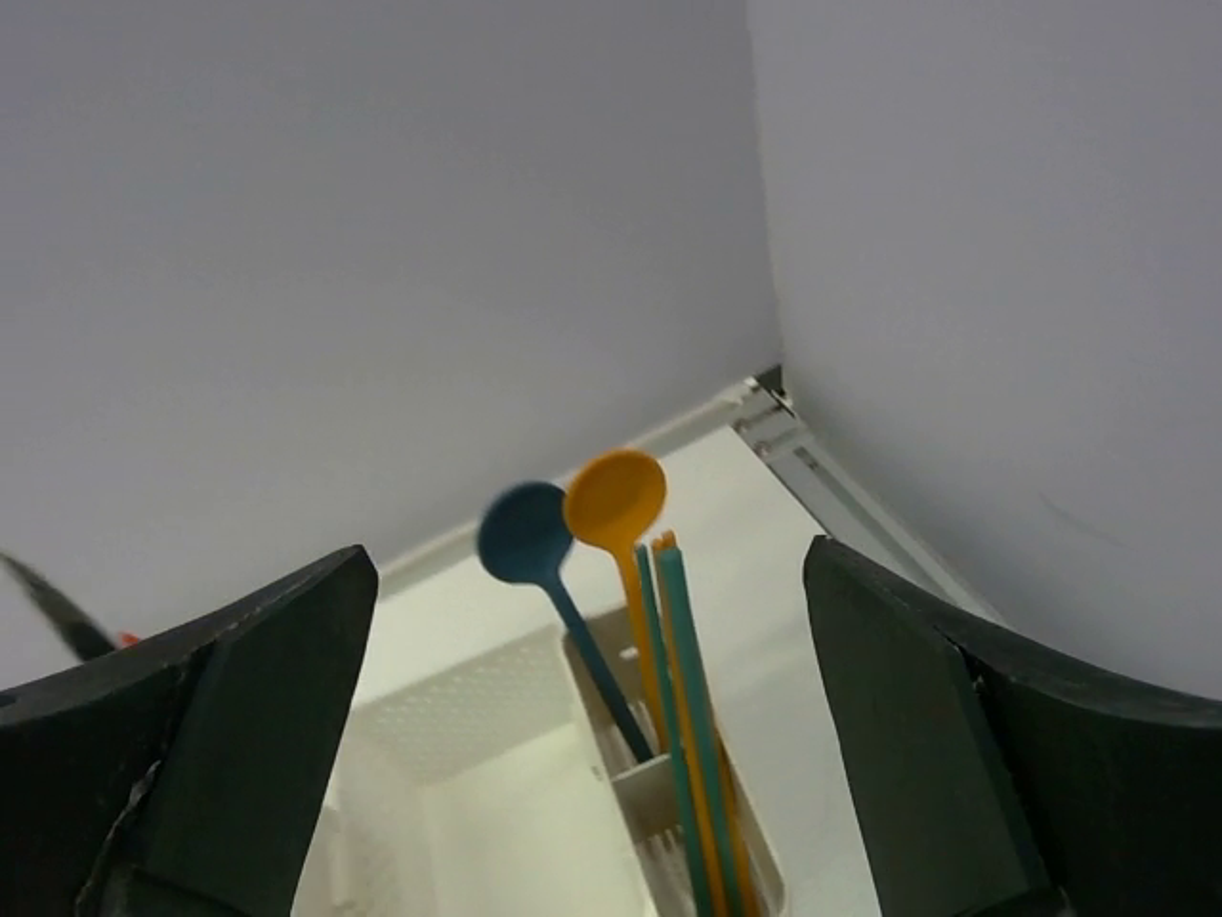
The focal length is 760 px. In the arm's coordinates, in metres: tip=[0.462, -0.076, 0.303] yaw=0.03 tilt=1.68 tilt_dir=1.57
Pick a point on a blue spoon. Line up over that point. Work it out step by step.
Blue spoon: pixel (524, 539)
Where the gripper would land: (711, 845)
Error right in the image ≈ -0.051 m
Error up in the image ≈ 0.092 m
Image right, in the arm's axes = (cos(yaw), sin(yaw)) = (cos(0.03), sin(0.03)) = (1.000, 0.030)
Image up, in the arm's axes = (-sin(yaw), cos(yaw)) = (-0.030, 1.000)
Move = error right × image right + error up × image up = -0.051 × (1.000, 0.030) + 0.092 × (-0.030, 1.000) = (-0.054, 0.090) m
Target = tip + move = (0.462, -0.076) + (-0.054, 0.090) = (0.408, 0.014) m
Distance to move = √((-0.054)² + 0.090²) = 0.105 m
Lined up before moving (within 0.02 m)? 0.105 ≥ 0.02, so no
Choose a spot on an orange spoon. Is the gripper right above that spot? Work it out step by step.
Orange spoon: pixel (617, 495)
Where the gripper would land: (711, 845)
Error right in the image ≈ -0.014 m
Error up in the image ≈ 0.103 m
Image right, in the arm's axes = (cos(yaw), sin(yaw)) = (cos(0.03), sin(0.03)) = (1.000, 0.030)
Image up, in the arm's axes = (-sin(yaw), cos(yaw)) = (-0.030, 1.000)
Move = error right × image right + error up × image up = -0.014 × (1.000, 0.030) + 0.103 × (-0.030, 1.000) = (-0.017, 0.103) m
Target = tip + move = (0.462, -0.076) + (-0.017, 0.103) = (0.445, 0.027) m
Distance to move = √((-0.017)² + 0.103²) = 0.104 m
Lined up (within 0.02 m)? 0.104 ≥ 0.02, so no
